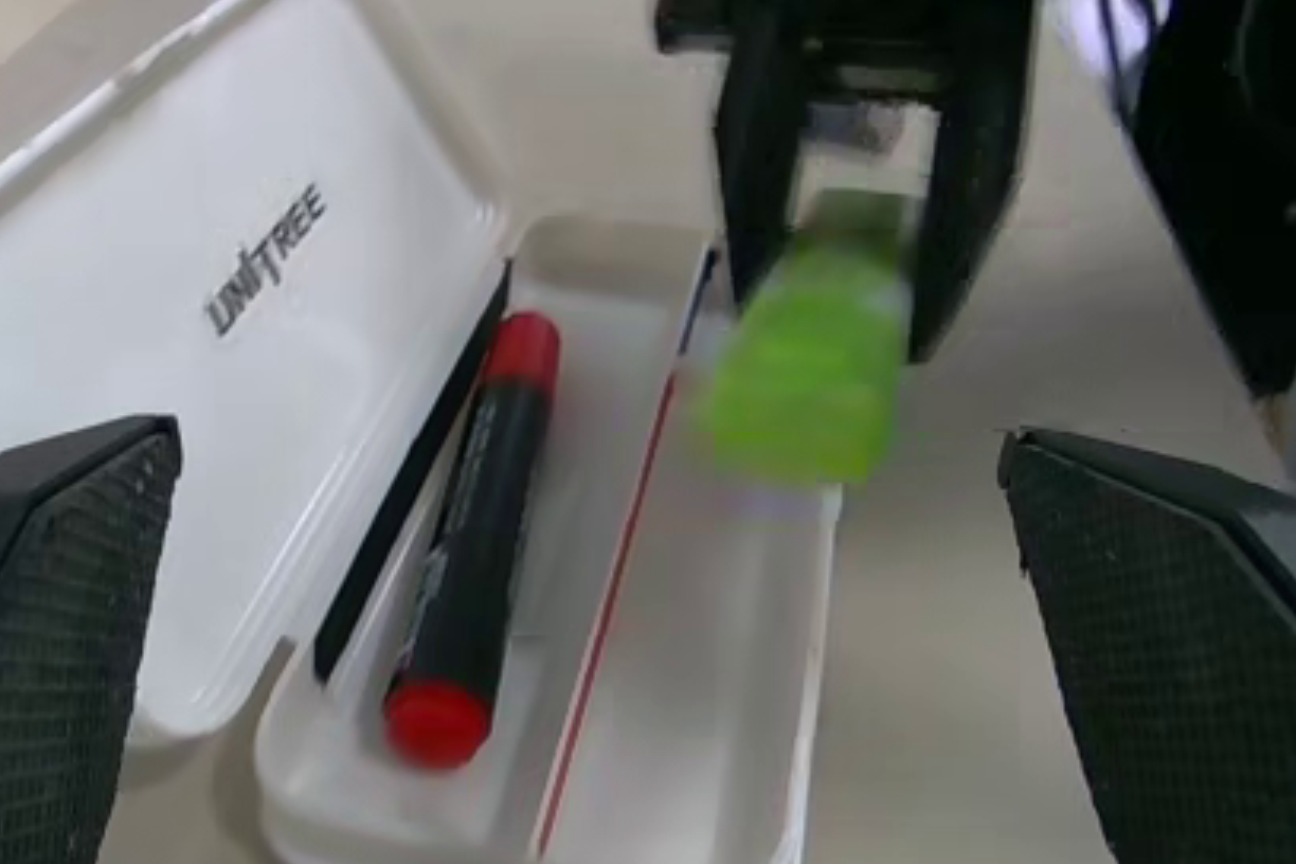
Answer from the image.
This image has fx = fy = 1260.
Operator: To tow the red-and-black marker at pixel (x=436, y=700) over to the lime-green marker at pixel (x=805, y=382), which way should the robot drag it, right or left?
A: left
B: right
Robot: B
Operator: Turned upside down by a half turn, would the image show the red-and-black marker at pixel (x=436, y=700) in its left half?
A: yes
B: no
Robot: B
